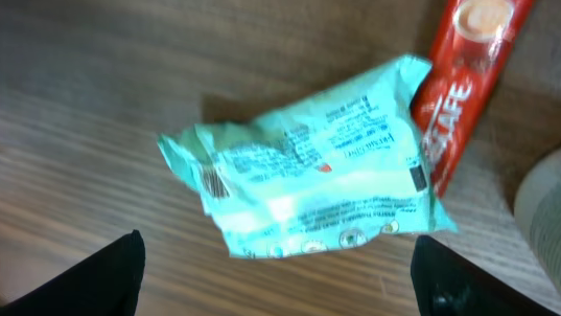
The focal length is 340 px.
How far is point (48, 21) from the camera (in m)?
0.168
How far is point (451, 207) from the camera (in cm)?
16.9
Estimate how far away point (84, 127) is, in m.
0.193
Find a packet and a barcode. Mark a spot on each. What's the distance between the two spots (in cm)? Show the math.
Packet: pixel (307, 178), depth ~ 14.2 cm
Barcode: pixel (212, 183), depth ~ 14.7 cm
Gap across the image ~ 4.1 cm
Depth gap = 14.7 - 14.2 = 0.5 cm
Total distance = sqrt(gap across the image**2 + depth gap**2) = sqrt(4.1**2 + 0.5**2) = 4.1 cm
